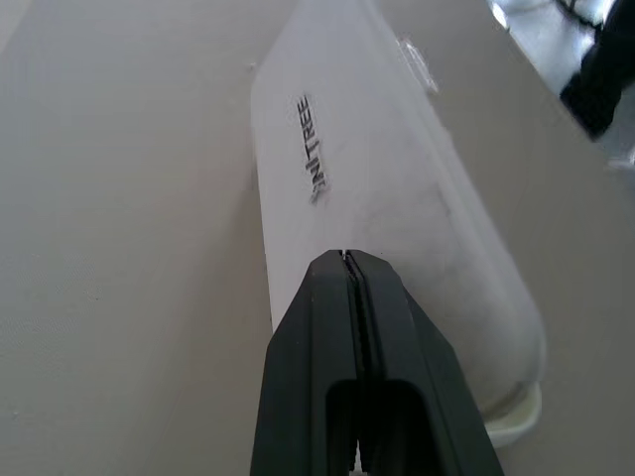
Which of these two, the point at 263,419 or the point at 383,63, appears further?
the point at 383,63

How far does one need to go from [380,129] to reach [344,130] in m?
0.016

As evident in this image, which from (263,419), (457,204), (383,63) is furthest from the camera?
(383,63)

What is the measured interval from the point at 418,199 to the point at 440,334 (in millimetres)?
40

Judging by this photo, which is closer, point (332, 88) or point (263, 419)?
point (263, 419)

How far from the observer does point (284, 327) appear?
0.068 metres

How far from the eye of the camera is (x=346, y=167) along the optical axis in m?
0.121

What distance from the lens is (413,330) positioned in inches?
2.54

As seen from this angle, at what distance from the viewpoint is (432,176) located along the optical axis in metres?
0.096

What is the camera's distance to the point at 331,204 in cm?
12.3

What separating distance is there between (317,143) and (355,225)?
0.041m

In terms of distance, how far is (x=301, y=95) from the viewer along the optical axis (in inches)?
6.04

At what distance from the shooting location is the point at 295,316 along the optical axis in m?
0.069

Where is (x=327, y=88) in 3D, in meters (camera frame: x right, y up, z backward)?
(0.004, 0.054, -0.140)

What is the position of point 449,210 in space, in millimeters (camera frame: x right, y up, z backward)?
(31, 7, -91)

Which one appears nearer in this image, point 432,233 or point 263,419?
point 263,419

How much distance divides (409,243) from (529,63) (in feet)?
0.953

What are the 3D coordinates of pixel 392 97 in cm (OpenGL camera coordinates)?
(2.2, 4.1, -11.4)

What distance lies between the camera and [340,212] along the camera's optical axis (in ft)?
0.388

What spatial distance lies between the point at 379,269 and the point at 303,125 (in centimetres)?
8.6

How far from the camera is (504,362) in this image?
0.078 metres

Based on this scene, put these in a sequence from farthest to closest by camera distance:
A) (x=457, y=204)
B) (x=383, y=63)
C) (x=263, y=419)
(x=383, y=63)
(x=457, y=204)
(x=263, y=419)
